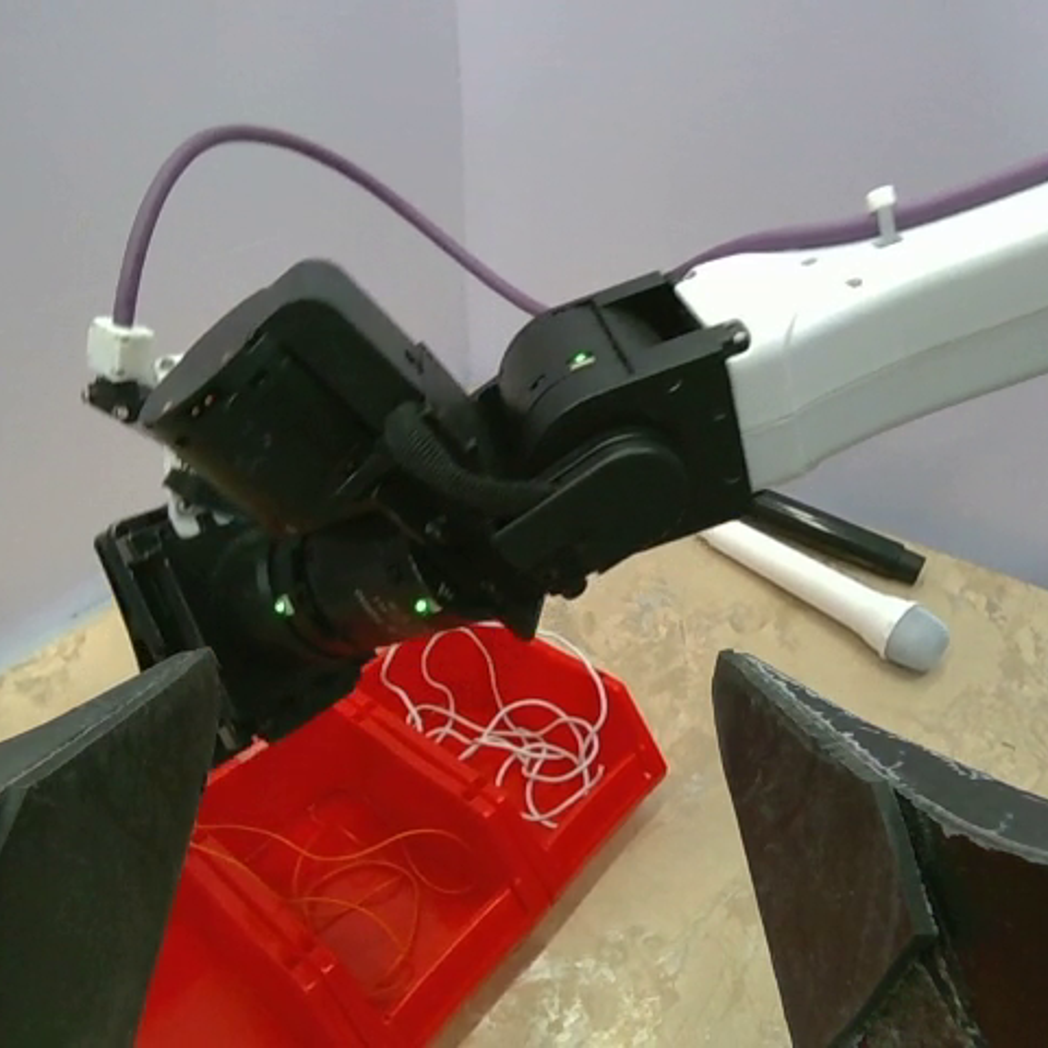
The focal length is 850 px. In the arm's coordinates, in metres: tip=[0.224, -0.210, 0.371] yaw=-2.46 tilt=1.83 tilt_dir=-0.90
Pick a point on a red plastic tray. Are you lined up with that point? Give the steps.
Red plastic tray: pixel (293, 948)
Spot straight below the gripper: below the image
Offset right in the image ~ -0.095 m
Offset up in the image ~ 0.112 m
Image right, in the arm's axes = (cos(yaw), sin(yaw)) = (cos(-2.46), sin(-2.46)) = (-0.777, -0.630)
Image up, in the arm's axes = (-sin(yaw), cos(yaw)) = (0.630, -0.777)
Move = offset right * image right + offset up * image up = -0.095 * (-0.777, -0.630) + 0.112 * (0.630, -0.777) = (0.144, -0.027) m
Target = tip + move = (0.224, -0.210) + (0.144, -0.027) = (0.368, -0.237) m
Distance to move = sqrt(0.144**2 + (-0.027)**2) = 0.147 m
Lined up (within 0.02 m)? 0.147 >= 0.02, so no
